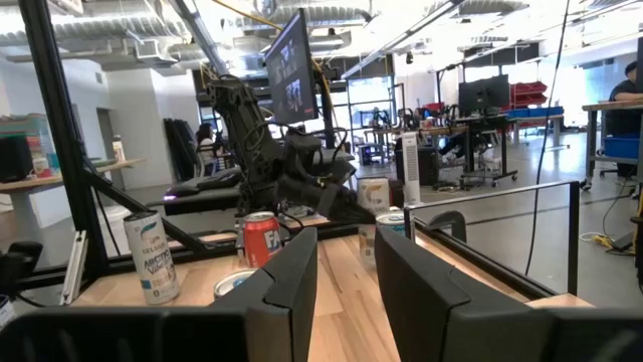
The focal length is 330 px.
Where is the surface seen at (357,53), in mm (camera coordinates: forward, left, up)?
(5339, -623, 2117)

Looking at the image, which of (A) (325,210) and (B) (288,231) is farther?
(B) (288,231)

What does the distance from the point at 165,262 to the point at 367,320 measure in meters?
0.348

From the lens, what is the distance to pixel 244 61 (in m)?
5.074

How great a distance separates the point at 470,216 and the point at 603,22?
3856mm

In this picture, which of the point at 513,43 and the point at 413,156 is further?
the point at 513,43

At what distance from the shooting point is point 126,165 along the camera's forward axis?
9.130ft

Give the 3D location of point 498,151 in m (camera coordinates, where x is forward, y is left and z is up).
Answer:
(4.800, -2.657, 0.470)

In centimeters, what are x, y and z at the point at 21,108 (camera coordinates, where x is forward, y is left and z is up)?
(382.8, 352.1, 88.8)

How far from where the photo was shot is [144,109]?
17.313 feet

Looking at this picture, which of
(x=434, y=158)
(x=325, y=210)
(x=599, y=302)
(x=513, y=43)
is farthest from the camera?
(x=513, y=43)

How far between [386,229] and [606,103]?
14.114ft

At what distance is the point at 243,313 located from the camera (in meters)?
0.035

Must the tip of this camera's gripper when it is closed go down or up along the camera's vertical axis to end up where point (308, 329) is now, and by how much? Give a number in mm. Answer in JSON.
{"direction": "down", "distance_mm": 19}

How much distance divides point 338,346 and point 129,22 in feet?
14.609

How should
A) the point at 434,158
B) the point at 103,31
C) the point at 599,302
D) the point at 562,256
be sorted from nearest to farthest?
the point at 599,302, the point at 562,256, the point at 103,31, the point at 434,158

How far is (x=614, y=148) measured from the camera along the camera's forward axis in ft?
10.647

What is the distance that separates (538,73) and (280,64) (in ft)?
18.644

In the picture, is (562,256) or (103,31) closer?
(562,256)

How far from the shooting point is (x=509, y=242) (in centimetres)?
266.7

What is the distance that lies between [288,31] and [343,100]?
14.208 ft

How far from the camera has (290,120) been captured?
4.394ft

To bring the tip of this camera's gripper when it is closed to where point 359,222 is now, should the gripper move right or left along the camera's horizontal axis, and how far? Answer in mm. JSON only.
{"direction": "right", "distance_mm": 59}

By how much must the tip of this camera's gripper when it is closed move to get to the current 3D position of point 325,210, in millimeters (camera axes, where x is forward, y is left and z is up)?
(431, 1, -27)

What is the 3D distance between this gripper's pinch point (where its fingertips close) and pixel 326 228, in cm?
71.6

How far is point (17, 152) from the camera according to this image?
1.794 m

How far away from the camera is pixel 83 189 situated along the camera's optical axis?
2.180 feet
